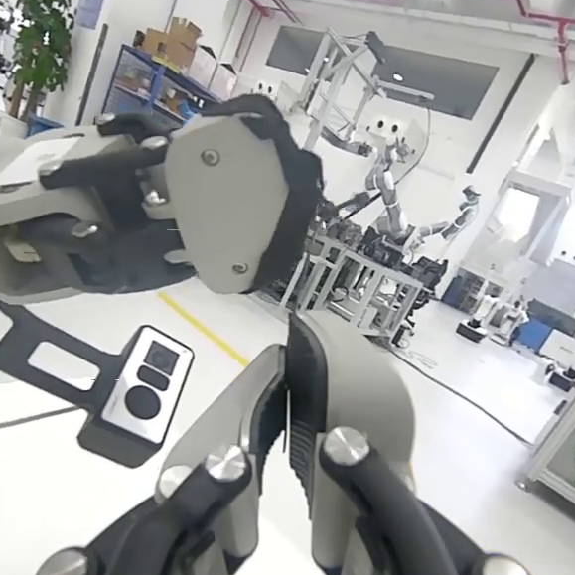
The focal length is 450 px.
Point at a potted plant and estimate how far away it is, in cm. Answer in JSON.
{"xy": [41, 67], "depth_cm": 412.5}
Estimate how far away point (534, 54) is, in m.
5.70
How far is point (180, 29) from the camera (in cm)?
394.0
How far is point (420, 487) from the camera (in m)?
2.27
